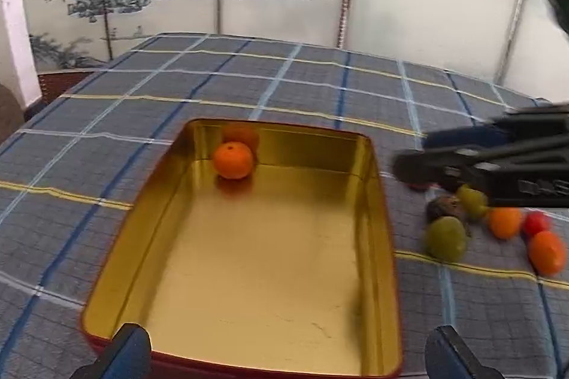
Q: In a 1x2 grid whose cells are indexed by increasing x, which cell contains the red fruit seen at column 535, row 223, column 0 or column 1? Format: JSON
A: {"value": "column 1"}
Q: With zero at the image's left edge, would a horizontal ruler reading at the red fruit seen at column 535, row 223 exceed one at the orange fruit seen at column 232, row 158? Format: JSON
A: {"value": "yes"}
